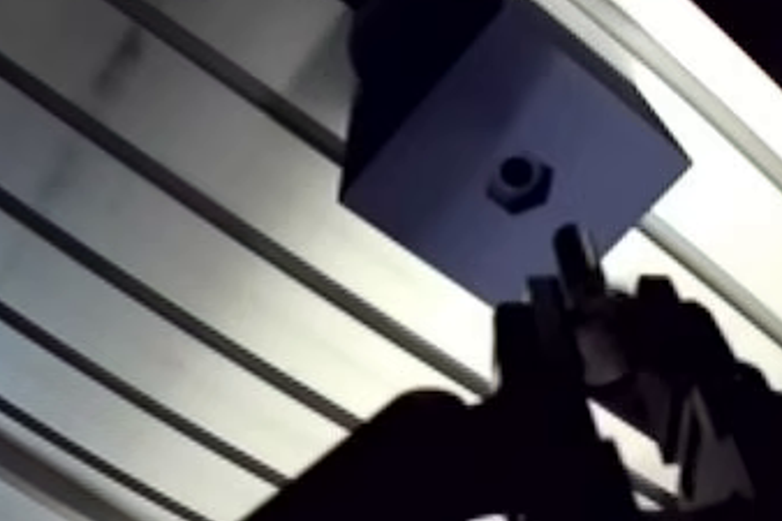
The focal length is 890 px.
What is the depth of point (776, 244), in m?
0.349
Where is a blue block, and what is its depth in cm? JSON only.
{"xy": [496, 128], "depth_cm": 24.7}
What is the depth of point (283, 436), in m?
0.384
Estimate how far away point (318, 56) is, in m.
0.307
